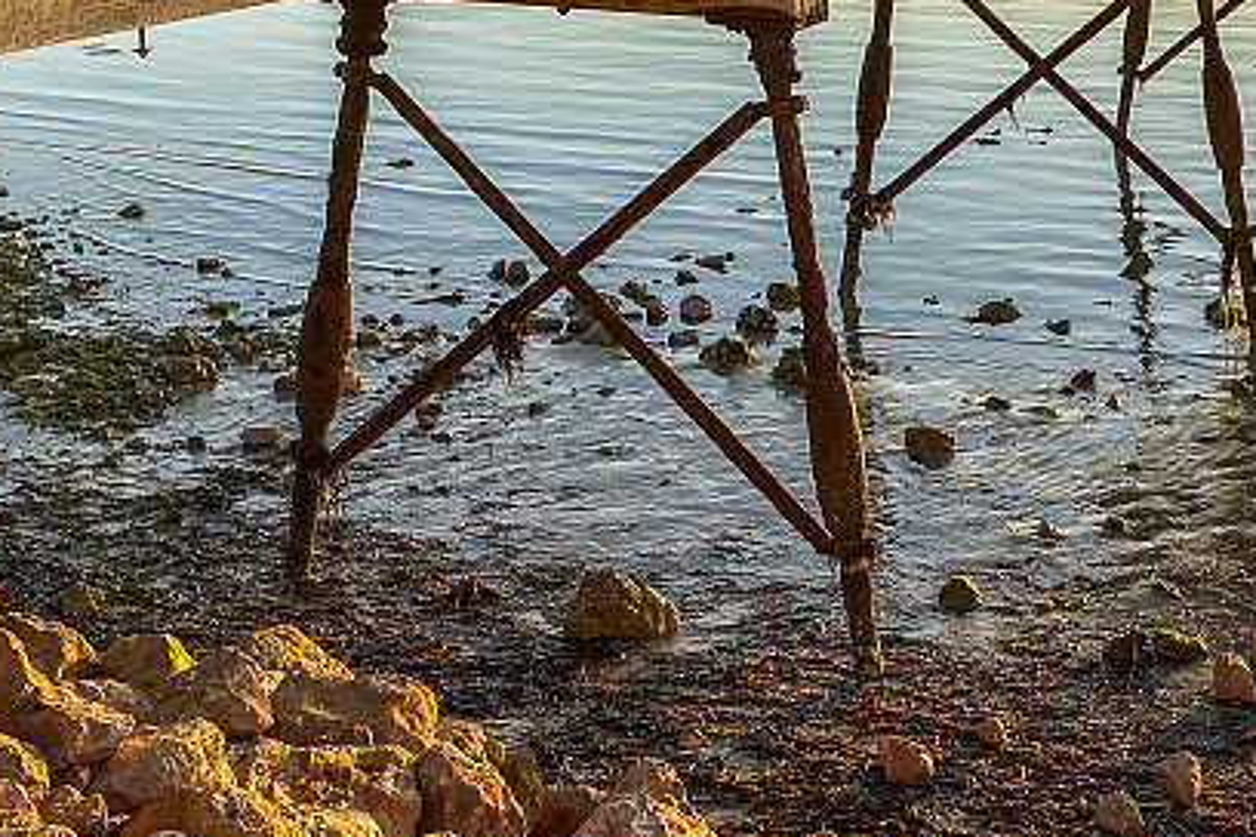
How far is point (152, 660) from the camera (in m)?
6.648
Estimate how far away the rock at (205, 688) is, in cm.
623.4
